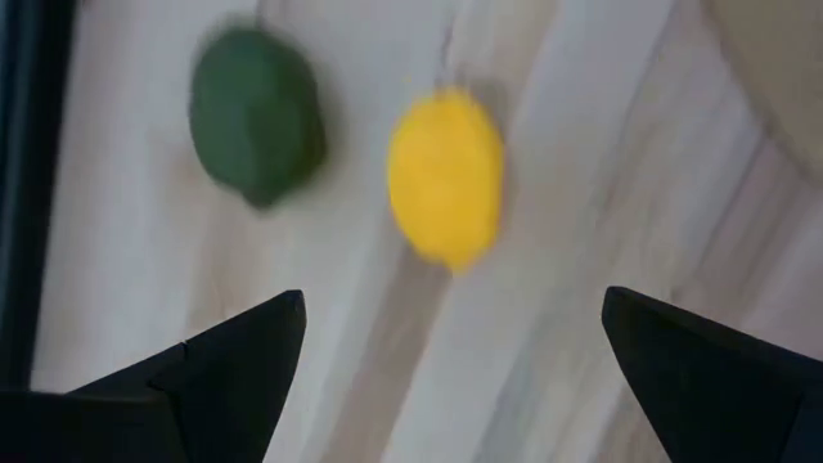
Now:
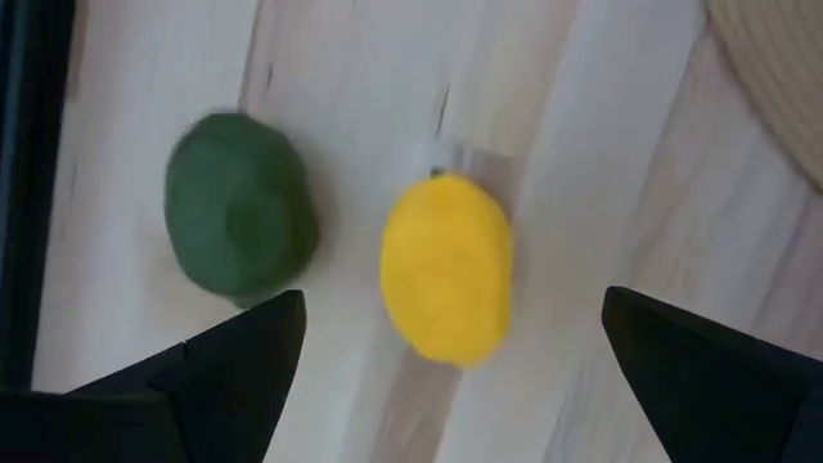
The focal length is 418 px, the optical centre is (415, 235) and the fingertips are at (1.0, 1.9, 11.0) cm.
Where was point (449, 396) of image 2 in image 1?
[439, 297]
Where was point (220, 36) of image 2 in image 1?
out of view
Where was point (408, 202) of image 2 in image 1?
[413, 119]
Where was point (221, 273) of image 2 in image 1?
[239, 168]
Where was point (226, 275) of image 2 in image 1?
[244, 171]
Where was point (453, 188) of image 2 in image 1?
[455, 113]
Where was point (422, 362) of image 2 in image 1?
[417, 261]
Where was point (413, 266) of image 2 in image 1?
[416, 176]
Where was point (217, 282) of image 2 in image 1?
[235, 176]
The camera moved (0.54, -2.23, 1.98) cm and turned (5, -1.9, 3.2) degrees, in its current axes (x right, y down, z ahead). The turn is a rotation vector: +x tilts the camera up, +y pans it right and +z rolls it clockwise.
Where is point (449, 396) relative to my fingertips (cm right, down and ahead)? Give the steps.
Same point in image 1: (439, 297)
Lens distortion: small
With the camera's turn undone = (439, 297) rotated by (-5, 1.9, -3.2) degrees = (458, 333)
Shift in y = 333 − 396 = -63 px
Pixels from centre = 333 − 235 = 98 px
Depth = (focal length × move down − pixels from centre × move ahead) / shift = (418 × (-2.23) − 98 × 1.98) / (-63) = (-932.14 − 194.04) / (-63) = -1126.18 / (-63) = 17.9 cm
Right of the camera = (x − centre x) × depth / focal length = (449 − 415) × 17.9 / 418 = 1.5 cm
Down from the camera = (y − centre y) × depth / focal length = (396 − 235) × 17.9 / 418 = 6.9 cm
From the fingertips = (right, down, depth) − fingertips = (1.5, 6.9, 17.9) − (1.0, 1.9, 11.0) = (0.5, 5.0, 6.9) cm
Is that point where the fingertips would close? no
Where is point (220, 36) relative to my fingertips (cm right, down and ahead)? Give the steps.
Same point in image 1: out of view, so can't triangulate
Depth ≈ 18.7 cm
Right of the camera = (x − centre x) × depth / focal length = (220 − 415) × 18.7 / 418 = -8.7 cm
Down from the camera = (y − centre y) × depth / focal length = (36 − 235) × 18.7 / 418 = -8.9 cm
From the fingertips = (right, down, depth) − fingertips = (-8.7, -8.9, 18.7) − (1.0, 1.9, 11.0) = (-9.7, -10.8, 7.7) cm
Is that point where the fingertips would close? no
